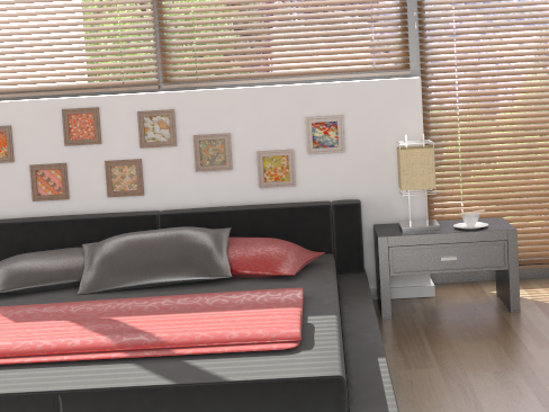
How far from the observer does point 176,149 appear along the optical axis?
17.8ft

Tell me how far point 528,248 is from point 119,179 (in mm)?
2349

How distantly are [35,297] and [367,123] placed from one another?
6.41ft

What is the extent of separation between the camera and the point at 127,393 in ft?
10.6

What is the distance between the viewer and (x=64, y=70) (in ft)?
18.8

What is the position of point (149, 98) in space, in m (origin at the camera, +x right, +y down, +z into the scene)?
(-0.68, -0.58, 5.41)

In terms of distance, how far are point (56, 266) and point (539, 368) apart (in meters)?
2.28

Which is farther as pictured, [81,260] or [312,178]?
[312,178]

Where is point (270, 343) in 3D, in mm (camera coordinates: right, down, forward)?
(-13, 485, 3551)

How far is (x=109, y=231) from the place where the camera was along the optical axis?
5326 mm

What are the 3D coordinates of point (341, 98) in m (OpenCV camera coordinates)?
(0.36, -0.58, 5.36)

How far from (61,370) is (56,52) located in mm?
2729

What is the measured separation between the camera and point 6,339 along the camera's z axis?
3.73 meters

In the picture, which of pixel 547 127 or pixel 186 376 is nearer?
pixel 186 376

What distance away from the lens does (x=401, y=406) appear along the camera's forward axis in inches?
149

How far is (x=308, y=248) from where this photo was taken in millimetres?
5293

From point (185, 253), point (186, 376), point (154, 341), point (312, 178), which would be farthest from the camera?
point (312, 178)

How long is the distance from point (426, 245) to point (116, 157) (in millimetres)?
1751

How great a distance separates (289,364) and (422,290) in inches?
88.1

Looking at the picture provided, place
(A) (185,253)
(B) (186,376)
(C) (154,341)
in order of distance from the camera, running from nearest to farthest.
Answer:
(B) (186,376), (C) (154,341), (A) (185,253)

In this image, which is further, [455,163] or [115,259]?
[455,163]

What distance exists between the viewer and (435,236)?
16.4 feet

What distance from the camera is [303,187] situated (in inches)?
214
